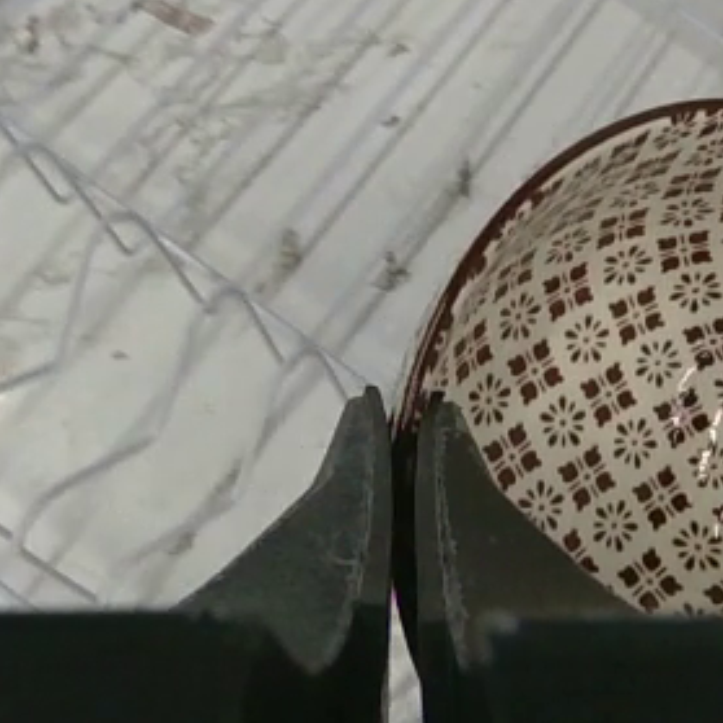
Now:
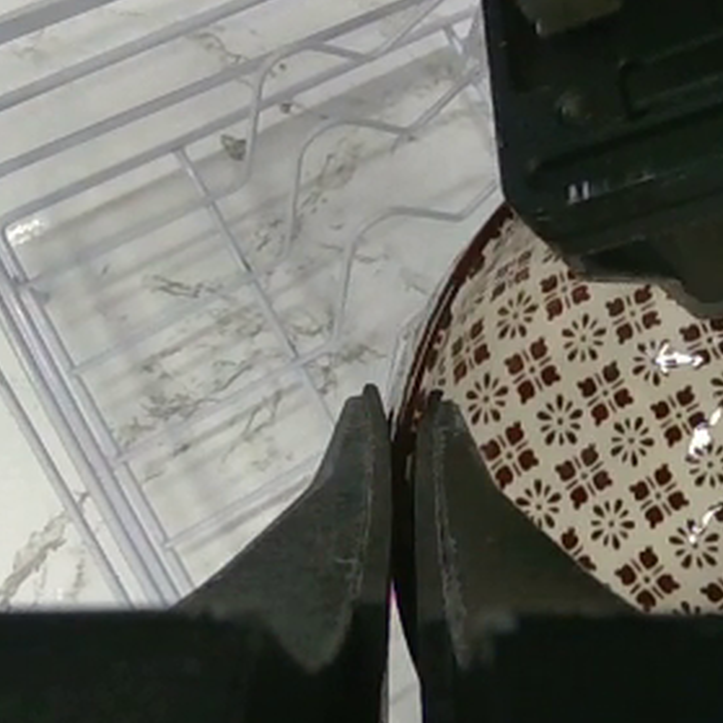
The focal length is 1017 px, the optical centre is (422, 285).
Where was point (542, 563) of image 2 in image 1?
on the gripper
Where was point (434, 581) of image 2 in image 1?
on the gripper
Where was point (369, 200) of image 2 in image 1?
out of view
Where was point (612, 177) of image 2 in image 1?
moved
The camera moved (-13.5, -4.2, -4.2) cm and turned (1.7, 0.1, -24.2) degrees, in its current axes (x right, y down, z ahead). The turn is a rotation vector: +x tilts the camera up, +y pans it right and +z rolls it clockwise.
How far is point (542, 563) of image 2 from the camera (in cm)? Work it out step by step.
Match in image 1: it moves with the camera, so can't triangulate
Depth ~ 8.7 cm
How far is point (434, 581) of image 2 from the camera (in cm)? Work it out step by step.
Match in image 1: it moves with the camera, so can't triangulate
Depth ~ 8.4 cm
